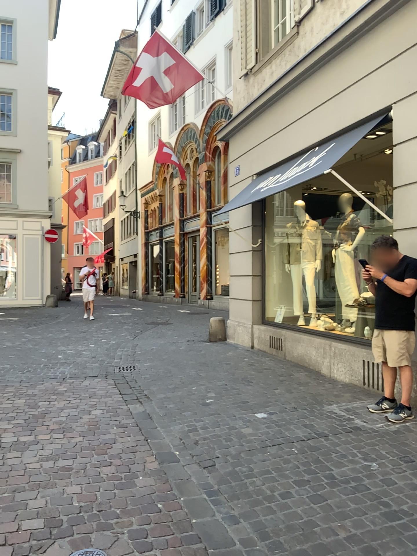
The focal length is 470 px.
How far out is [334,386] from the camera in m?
4.99

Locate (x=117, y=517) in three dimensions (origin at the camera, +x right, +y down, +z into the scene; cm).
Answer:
(-49, 127, 247)

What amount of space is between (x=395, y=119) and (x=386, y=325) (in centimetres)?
198

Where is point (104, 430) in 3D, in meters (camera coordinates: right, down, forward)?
(-0.85, 1.25, 3.79)

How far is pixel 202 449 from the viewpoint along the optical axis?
3418mm

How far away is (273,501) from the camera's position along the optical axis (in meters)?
2.64

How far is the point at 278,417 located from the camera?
4062 mm

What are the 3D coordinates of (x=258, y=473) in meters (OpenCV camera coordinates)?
(0.31, 1.26, 2.99)

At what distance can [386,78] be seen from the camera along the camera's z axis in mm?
4543

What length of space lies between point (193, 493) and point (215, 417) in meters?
1.36

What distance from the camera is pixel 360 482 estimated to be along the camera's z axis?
2832 mm

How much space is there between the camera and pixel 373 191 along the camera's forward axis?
454cm

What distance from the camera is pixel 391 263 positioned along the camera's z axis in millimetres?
3965

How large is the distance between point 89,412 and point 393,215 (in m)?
3.37

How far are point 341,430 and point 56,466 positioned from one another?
7.01 ft

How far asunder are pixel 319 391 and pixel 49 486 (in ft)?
9.56

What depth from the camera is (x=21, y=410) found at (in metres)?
4.30
